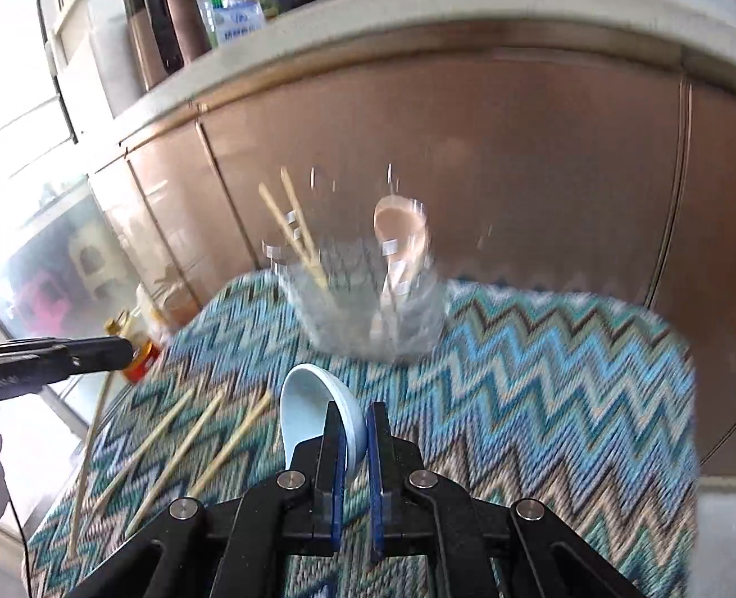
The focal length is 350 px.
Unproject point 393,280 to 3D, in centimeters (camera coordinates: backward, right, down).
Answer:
(-28.1, 2.0, -1.5)

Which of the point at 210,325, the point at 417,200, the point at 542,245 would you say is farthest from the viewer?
the point at 210,325

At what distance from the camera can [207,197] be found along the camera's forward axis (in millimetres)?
493

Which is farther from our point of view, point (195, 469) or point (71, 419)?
point (71, 419)

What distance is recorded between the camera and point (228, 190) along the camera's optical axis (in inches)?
18.34

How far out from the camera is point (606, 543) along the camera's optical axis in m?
0.146

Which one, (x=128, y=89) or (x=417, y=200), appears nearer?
(x=417, y=200)

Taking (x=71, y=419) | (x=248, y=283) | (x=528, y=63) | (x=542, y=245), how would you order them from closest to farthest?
(x=528, y=63) → (x=542, y=245) → (x=248, y=283) → (x=71, y=419)

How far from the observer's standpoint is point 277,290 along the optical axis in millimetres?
470

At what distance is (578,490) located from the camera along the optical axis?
18.5cm

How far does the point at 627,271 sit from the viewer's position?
293 mm

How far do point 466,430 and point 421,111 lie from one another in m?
0.285

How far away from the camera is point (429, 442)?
0.252 meters

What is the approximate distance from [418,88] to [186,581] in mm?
353

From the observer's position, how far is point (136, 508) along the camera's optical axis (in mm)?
233

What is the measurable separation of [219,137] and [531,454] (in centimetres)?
50.1

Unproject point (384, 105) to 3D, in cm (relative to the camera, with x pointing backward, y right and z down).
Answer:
(-30.3, 1.8, -19.0)

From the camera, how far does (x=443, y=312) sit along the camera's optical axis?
1.034 feet

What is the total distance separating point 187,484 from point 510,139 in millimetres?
432

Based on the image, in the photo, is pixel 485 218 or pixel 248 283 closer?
pixel 485 218

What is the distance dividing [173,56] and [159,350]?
828 mm

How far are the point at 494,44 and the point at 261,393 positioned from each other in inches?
15.52

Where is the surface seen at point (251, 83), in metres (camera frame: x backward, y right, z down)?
(-0.333, -0.132, -0.255)
